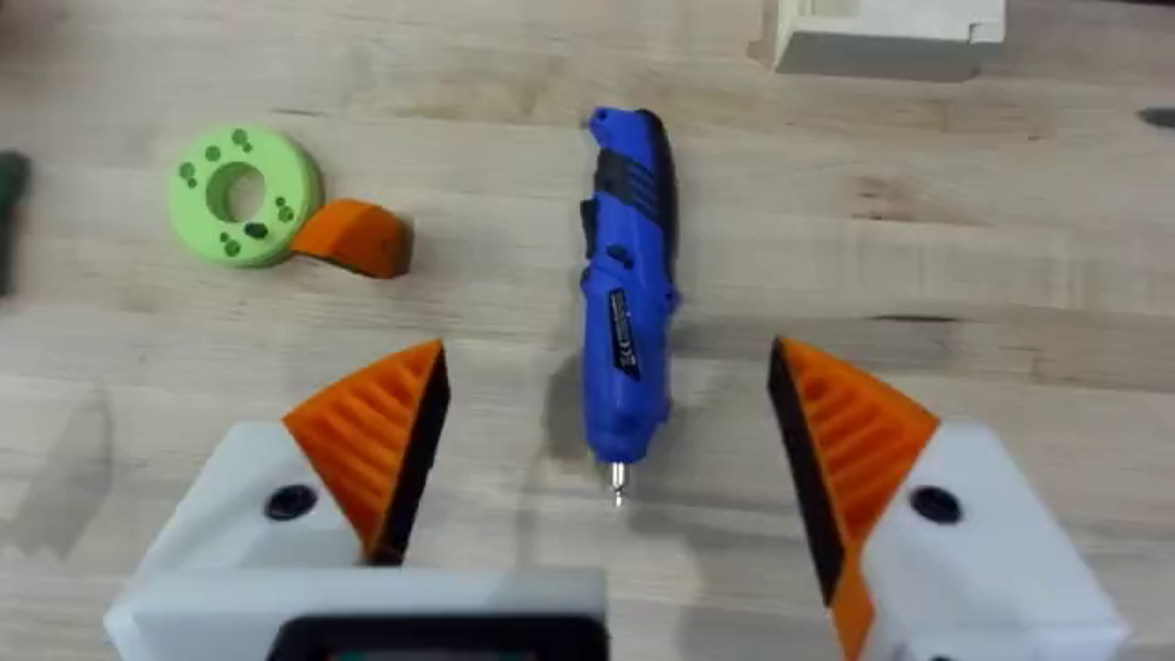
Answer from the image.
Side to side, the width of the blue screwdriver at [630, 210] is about 0.05 meters.
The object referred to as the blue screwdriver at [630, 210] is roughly 0.20 meters long.
